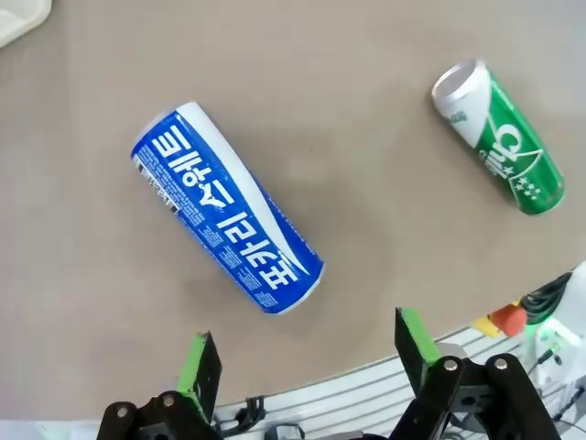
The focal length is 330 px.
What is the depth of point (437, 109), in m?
0.22
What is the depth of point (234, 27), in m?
0.19
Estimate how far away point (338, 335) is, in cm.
25.1
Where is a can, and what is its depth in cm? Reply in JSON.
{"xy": [184, 156], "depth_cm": 16.3}
